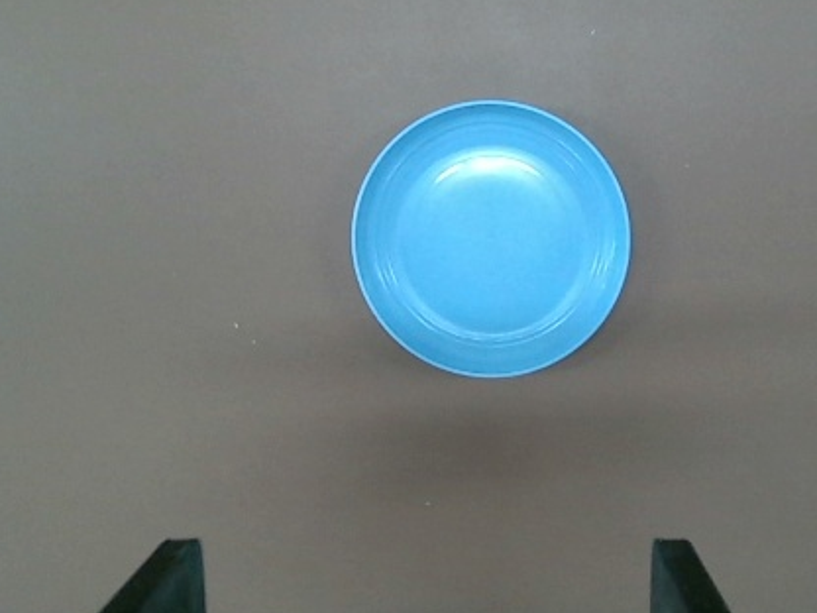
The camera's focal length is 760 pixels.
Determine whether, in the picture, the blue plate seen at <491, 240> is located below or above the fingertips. above
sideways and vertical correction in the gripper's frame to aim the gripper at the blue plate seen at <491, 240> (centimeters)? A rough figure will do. right 2 centimeters, then up 5 centimeters
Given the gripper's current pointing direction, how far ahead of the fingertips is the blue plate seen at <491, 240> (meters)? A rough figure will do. 0.40 meters
